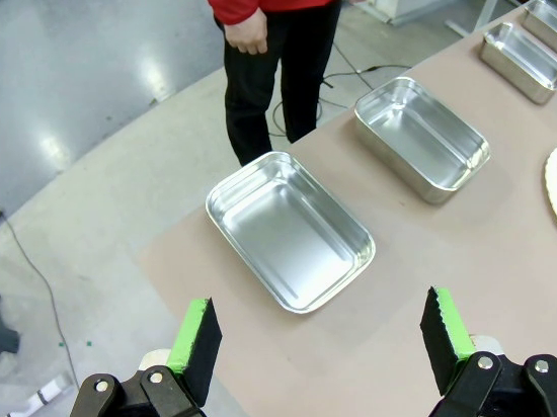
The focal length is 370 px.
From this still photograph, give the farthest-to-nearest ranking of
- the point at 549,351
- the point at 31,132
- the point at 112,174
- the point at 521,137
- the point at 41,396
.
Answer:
the point at 31,132, the point at 112,174, the point at 41,396, the point at 521,137, the point at 549,351

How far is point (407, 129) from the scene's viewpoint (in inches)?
21.05

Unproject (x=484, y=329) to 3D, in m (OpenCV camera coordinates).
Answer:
(0.258, 0.153, 0.395)

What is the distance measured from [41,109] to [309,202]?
2047 mm

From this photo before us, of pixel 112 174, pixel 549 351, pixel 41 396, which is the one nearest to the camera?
pixel 549 351

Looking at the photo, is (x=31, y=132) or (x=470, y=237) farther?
(x=31, y=132)

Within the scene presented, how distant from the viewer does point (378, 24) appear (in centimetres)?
200.6

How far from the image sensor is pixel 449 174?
498mm

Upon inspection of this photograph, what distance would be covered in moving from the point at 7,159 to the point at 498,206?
2.212 m

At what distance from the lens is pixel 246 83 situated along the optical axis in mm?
992

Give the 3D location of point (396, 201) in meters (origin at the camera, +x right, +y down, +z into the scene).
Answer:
(0.159, -0.009, 0.480)

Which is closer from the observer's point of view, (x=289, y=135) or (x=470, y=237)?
(x=470, y=237)

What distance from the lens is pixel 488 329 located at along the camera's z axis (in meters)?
0.394

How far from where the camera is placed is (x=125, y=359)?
47.47 inches

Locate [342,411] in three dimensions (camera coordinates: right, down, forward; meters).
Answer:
(0.070, 0.227, 0.363)

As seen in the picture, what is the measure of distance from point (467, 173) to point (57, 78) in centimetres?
232.2

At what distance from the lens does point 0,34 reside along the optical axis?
2269 mm

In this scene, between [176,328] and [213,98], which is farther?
[213,98]

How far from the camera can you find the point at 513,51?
625 mm

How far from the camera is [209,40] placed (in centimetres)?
197.8

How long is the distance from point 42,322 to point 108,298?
13.70 inches

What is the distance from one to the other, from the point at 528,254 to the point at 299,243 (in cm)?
33.0

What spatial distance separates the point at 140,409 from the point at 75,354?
1450mm
